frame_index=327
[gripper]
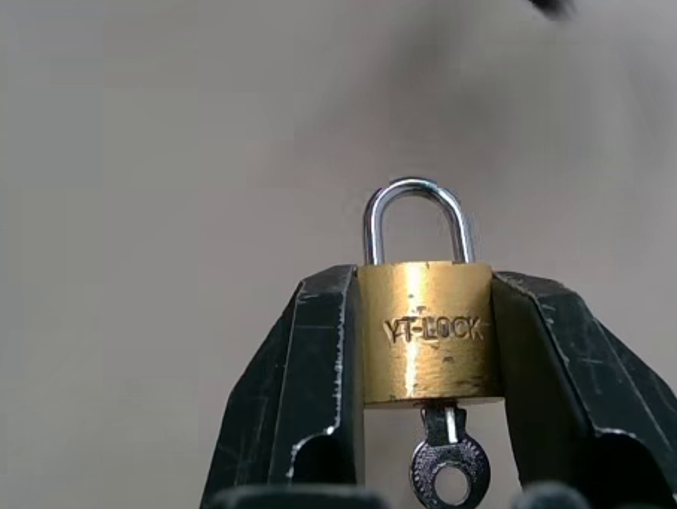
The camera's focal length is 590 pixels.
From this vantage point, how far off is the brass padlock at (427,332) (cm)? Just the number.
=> 9.5
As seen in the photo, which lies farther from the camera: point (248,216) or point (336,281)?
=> point (248,216)
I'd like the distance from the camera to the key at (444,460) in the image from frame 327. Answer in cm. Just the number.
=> 9.1
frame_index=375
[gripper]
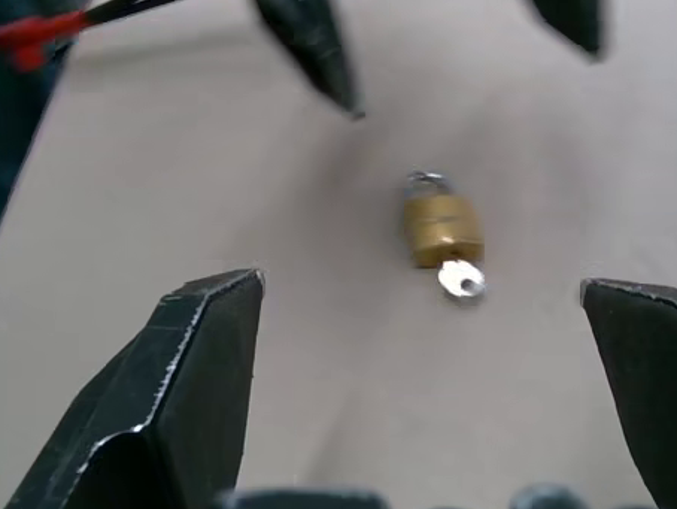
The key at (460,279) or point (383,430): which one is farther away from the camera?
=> key at (460,279)
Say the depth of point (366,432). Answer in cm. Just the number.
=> 14.9
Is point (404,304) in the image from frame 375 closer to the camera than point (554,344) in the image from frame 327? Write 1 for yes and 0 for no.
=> 0
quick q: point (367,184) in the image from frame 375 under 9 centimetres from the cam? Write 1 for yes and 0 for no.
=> 0
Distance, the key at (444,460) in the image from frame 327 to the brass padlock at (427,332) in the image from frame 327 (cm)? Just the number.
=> 2.0
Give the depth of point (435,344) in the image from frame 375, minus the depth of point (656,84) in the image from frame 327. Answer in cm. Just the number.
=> -4.8
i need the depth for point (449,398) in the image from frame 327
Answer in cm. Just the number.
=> 9.2
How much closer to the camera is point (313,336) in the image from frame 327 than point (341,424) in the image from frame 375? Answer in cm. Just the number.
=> 7.8
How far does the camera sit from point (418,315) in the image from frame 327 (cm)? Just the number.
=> 9.6
